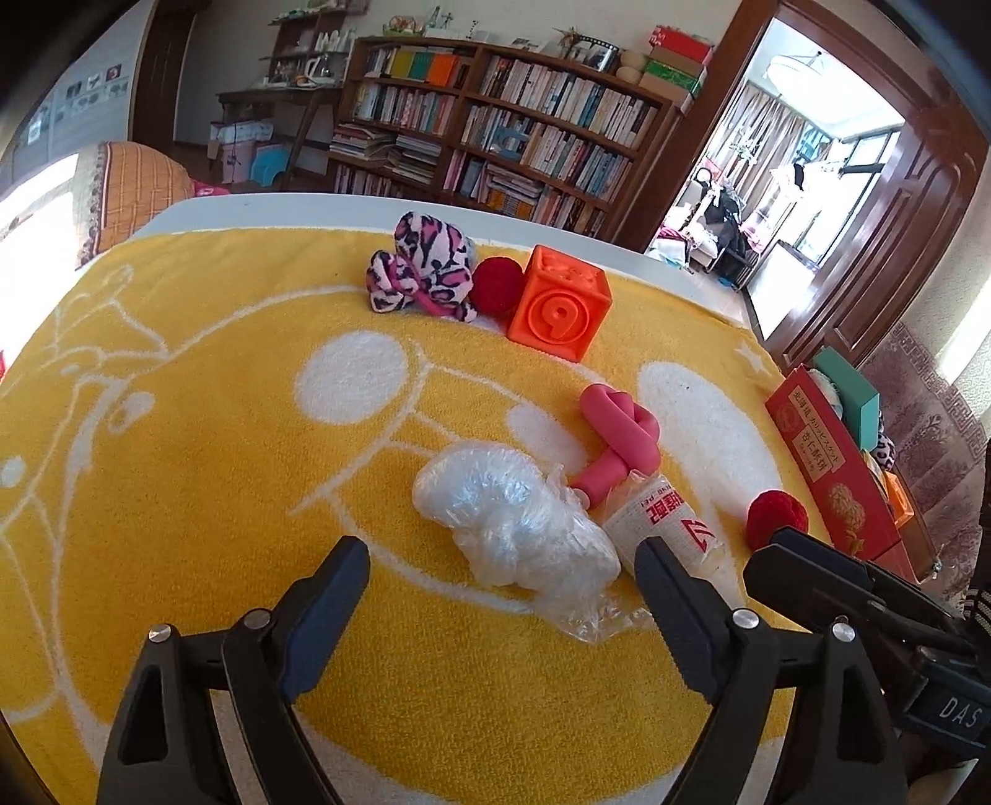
Query: Determine the physical width of the red ball. Round it.
Result: ~3 cm
Query: Is it the leopard-print plush or the yellow towel that's closer to the camera?
Result: The yellow towel
Query: Given the white roll and the orange cube, return the one farther from the camera.
Result: The orange cube
Query: Depth-wise, the red ball or the pink knot: which comes first?
Result: The pink knot
